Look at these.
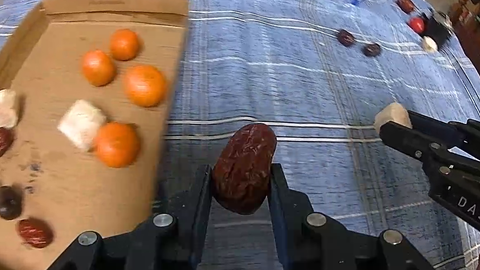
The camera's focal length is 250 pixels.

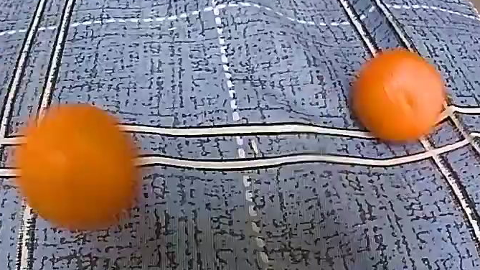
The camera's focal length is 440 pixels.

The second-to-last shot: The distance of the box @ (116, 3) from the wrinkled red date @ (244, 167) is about 25cm.
